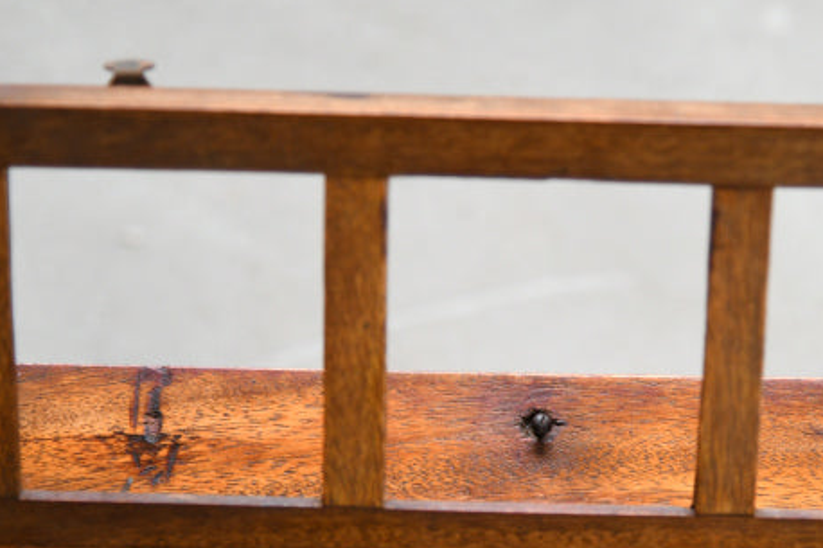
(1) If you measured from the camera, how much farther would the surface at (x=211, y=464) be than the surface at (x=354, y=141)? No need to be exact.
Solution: 6 in
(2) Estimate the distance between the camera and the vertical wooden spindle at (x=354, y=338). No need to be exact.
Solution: 36 in
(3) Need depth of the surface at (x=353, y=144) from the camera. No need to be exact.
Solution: 36 in
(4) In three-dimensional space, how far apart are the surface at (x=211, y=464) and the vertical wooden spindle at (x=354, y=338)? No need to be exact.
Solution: 7 in
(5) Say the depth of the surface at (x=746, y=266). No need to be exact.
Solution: 36 in
